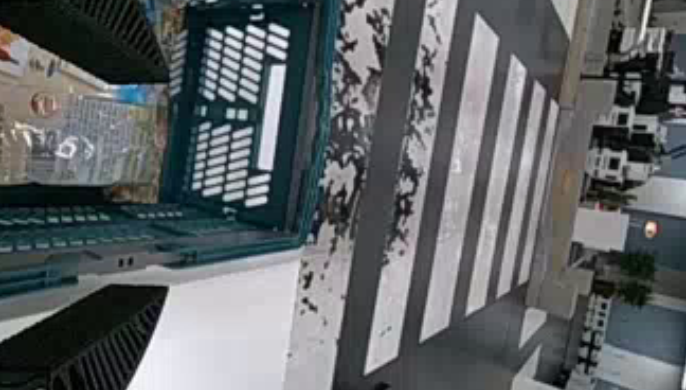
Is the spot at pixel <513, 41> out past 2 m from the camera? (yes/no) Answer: Yes
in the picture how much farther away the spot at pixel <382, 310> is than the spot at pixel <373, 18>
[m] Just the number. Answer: 0.58
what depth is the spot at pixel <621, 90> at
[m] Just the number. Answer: 7.74
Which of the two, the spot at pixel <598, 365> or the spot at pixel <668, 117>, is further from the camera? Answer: spot at pixel <598, 365>
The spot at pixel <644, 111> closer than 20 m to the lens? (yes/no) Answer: Yes
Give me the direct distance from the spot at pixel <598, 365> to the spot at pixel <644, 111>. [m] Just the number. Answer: 8.28
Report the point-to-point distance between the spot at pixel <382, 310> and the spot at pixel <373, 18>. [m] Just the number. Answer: 1.55
